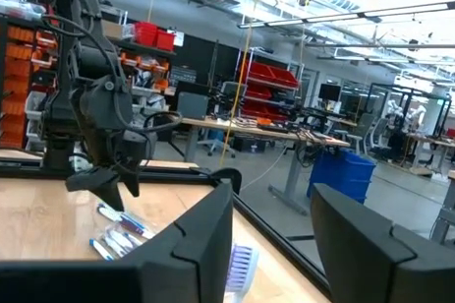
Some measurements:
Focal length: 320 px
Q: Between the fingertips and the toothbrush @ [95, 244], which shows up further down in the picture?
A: the toothbrush @ [95, 244]
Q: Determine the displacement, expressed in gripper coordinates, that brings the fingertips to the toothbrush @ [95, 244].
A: left 8.8in, then down 9.8in, then forward 11.2in
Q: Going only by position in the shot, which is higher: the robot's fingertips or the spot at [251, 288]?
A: the robot's fingertips
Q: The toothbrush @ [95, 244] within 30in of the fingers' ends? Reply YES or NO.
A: YES
